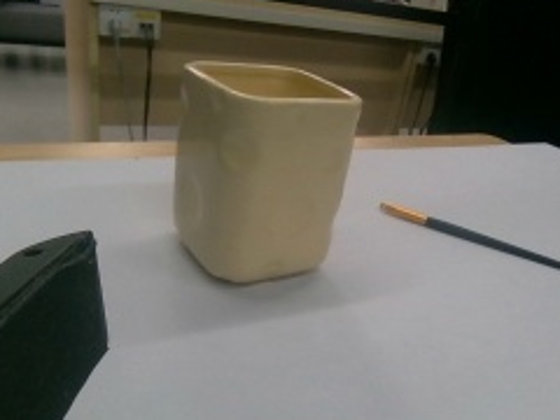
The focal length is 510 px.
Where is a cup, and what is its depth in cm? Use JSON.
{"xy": [269, 122], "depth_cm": 24.7}
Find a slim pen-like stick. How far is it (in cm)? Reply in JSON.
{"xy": [402, 213], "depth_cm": 43.0}
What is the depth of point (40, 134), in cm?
233.3
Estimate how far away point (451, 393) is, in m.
0.254
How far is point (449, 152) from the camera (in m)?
0.631
